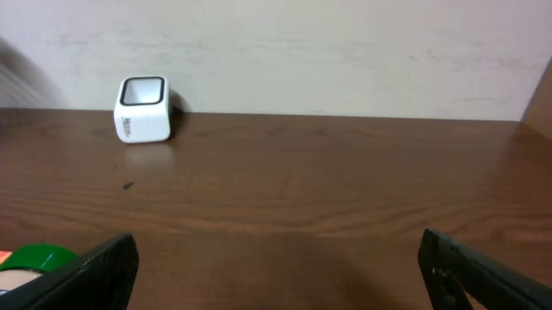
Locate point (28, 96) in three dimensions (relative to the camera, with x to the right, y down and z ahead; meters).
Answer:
(-0.533, -0.124, 0.604)

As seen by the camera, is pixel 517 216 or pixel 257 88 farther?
pixel 257 88

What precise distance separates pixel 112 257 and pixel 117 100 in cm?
47.1

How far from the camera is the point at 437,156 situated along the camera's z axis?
476 millimetres

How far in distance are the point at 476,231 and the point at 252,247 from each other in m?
0.27

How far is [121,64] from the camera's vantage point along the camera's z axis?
56.7cm

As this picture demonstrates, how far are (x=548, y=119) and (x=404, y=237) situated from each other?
0.49 meters

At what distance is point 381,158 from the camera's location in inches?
18.34

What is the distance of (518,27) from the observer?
1.709 ft

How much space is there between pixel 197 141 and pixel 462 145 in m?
0.48

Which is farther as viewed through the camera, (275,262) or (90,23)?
(90,23)

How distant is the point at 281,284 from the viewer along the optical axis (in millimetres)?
265

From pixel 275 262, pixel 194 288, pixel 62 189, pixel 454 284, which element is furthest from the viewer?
pixel 62 189

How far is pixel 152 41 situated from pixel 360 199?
483 mm

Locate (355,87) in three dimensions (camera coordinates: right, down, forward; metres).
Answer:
(0.172, -0.139, 0.585)

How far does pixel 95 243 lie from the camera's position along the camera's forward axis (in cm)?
30.2

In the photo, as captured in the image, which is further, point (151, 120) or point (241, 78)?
point (241, 78)

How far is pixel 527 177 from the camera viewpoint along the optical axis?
1.402ft

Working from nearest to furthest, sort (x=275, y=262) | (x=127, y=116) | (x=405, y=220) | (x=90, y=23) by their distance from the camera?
(x=275, y=262) < (x=405, y=220) < (x=127, y=116) < (x=90, y=23)

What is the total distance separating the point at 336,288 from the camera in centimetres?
26.2

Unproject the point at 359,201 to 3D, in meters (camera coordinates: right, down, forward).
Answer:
(0.114, 0.063, 0.371)

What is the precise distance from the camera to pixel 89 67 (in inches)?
22.51

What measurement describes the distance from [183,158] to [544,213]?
1.670 ft
